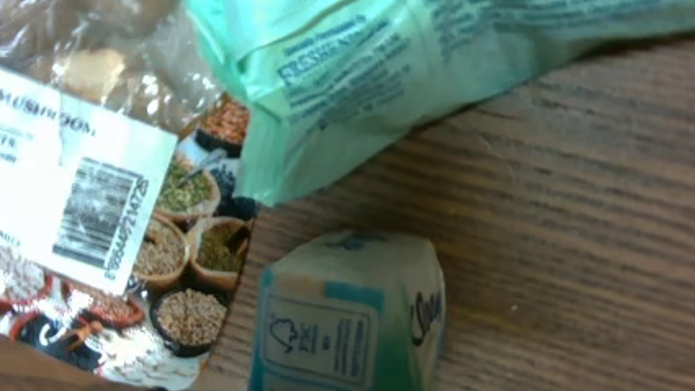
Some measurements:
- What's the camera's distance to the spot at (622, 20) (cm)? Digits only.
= 9.7
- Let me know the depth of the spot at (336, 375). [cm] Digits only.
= 7.6
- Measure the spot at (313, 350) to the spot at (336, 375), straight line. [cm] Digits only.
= 0.5
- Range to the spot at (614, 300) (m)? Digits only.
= 0.121
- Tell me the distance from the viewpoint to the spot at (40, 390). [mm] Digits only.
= 147
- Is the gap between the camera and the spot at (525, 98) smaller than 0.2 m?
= Yep
